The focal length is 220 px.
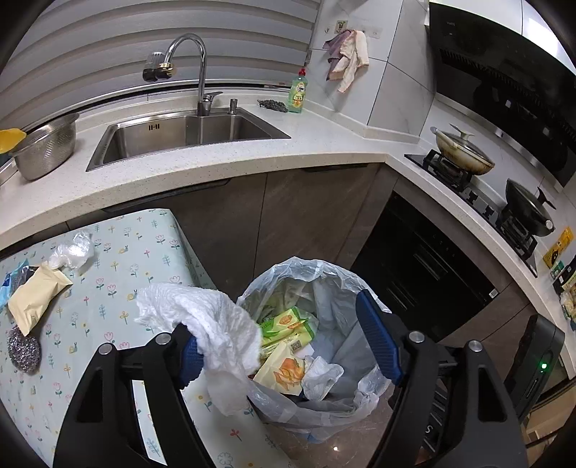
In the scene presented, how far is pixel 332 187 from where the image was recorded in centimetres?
73.2

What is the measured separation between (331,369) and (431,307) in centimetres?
67.4

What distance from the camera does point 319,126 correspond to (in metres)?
0.805

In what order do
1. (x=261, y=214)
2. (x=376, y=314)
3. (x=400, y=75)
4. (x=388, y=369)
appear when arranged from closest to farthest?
1. (x=388, y=369)
2. (x=376, y=314)
3. (x=261, y=214)
4. (x=400, y=75)

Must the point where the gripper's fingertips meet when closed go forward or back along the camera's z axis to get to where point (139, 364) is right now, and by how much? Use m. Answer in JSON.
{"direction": "back", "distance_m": 0.069}

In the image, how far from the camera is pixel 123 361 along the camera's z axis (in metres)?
0.060

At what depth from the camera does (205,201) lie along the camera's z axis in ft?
1.600

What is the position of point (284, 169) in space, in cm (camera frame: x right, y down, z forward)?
(-1.2, -16.7, 56.4)

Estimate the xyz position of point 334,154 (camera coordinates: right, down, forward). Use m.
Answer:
(0.133, -0.230, 0.610)

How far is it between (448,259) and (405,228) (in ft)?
0.722

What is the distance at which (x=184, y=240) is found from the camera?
18.61 inches

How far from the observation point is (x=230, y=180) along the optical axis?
0.492m

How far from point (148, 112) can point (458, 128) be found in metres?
1.262

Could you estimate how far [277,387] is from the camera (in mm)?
306

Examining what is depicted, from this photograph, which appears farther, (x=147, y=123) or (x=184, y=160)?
(x=147, y=123)

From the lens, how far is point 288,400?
0.207 meters

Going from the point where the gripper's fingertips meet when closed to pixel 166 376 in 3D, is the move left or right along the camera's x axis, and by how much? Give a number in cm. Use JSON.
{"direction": "left", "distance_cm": 4.1}

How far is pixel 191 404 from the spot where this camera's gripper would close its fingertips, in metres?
0.193

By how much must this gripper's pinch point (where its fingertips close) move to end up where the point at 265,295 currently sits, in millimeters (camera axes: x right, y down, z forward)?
(-36, 61, 208)

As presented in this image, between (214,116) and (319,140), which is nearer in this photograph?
(319,140)

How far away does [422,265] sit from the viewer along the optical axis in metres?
0.768

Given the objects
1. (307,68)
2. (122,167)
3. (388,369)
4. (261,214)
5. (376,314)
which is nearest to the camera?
(388,369)

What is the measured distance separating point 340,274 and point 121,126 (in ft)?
2.892

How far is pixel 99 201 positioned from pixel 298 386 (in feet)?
1.637

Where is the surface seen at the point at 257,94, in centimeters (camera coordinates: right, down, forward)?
(-14.6, -65.8, 89.6)

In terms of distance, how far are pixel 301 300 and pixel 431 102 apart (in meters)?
1.312

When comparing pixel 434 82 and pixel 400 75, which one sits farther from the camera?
pixel 434 82
